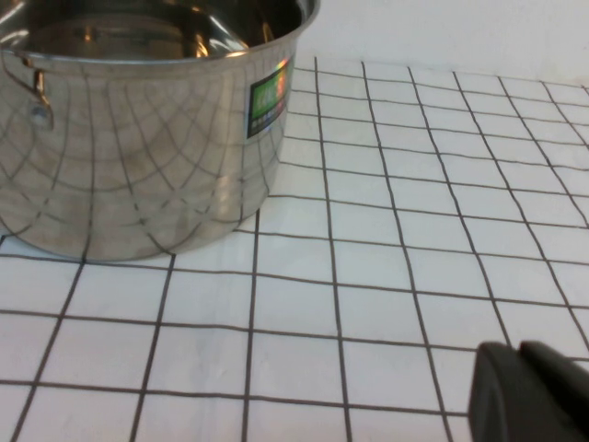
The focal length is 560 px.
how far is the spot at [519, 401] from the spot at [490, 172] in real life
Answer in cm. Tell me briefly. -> roughly 39.8 cm
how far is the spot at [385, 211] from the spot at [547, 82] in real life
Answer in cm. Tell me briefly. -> roughly 33.5 cm
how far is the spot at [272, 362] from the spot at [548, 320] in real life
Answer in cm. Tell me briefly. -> roughly 17.3 cm
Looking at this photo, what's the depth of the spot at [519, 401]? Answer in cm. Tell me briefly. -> I'd say 9.0 cm.
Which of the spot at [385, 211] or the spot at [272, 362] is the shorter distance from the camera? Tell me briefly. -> The spot at [272, 362] is closer to the camera.
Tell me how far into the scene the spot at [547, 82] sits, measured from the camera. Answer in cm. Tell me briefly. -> Around 61.4 cm.
